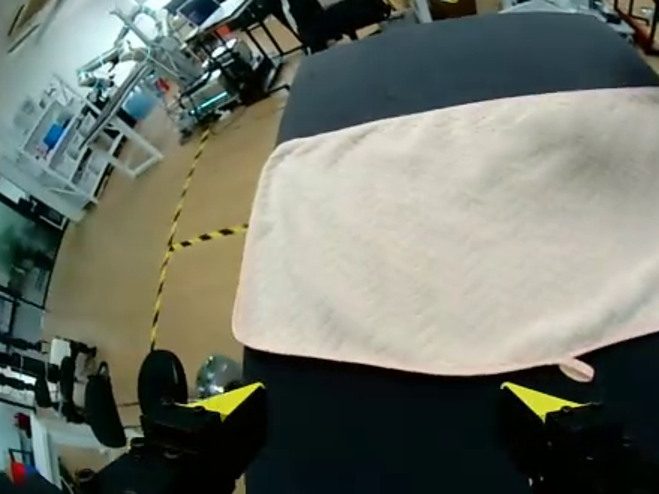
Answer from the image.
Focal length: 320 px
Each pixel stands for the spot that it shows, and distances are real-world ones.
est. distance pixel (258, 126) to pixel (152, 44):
122.6 cm.
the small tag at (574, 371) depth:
20.0 cm.
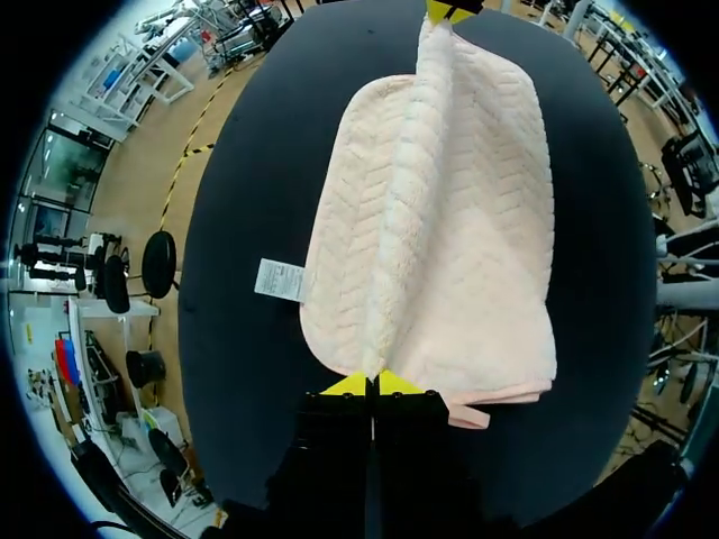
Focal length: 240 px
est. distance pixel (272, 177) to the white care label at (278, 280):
11.6 cm.
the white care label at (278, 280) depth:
20.4 cm.
